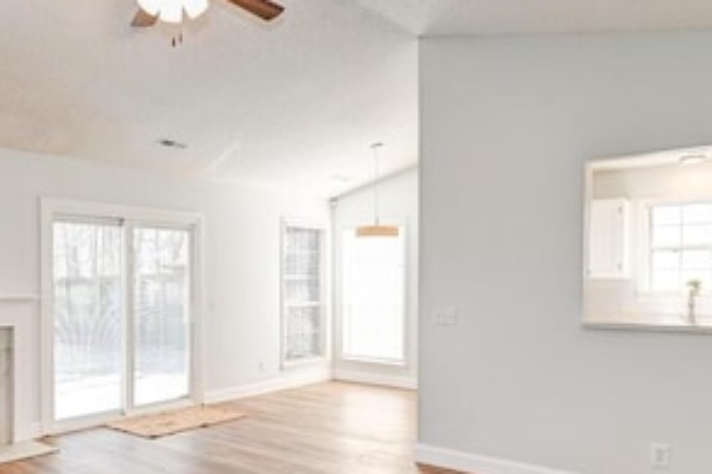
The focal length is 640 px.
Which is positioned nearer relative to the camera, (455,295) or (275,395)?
(455,295)

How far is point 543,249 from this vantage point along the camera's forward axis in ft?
15.0

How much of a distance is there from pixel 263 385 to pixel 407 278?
230cm

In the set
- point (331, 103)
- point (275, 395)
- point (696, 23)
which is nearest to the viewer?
point (696, 23)

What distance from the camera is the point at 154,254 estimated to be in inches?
252

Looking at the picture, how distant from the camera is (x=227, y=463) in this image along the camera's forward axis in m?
4.59

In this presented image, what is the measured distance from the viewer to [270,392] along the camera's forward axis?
762 cm

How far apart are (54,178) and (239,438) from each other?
285 centimetres

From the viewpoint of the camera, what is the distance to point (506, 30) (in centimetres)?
455

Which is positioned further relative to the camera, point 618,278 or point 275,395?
point 275,395

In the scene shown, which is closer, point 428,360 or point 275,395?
point 428,360

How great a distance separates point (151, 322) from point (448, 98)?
358 cm

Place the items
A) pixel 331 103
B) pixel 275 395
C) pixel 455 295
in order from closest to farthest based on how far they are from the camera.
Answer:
pixel 455 295 → pixel 331 103 → pixel 275 395

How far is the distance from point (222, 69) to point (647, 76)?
8.73 feet

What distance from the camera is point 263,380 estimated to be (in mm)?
7653

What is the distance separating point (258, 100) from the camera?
17.3 feet

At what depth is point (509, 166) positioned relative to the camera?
15.5 feet

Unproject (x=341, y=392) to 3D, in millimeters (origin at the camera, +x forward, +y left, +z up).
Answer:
(7855, 236, -1934)

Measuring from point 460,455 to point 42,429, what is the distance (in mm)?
3476

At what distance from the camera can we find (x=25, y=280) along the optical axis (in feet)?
16.8

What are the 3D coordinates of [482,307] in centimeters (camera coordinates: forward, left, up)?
(472, -82, -52)

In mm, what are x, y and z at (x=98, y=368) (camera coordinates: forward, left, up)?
(5735, 2497, -1271)

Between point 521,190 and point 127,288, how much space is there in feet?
12.1
